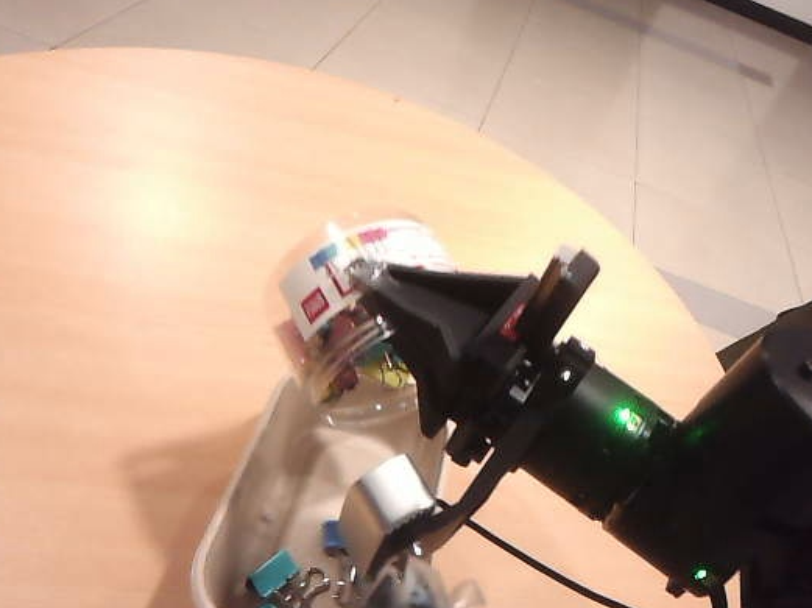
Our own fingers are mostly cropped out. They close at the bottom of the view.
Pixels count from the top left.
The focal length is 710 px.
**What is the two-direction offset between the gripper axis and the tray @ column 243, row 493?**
Aligning the claw with the tray @ column 243, row 493 in the gripper's frame takes 4.6 inches to the left and 7.8 inches down.

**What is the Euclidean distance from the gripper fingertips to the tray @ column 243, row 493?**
The separation between the fingertips and the tray @ column 243, row 493 measures 12.8 inches.

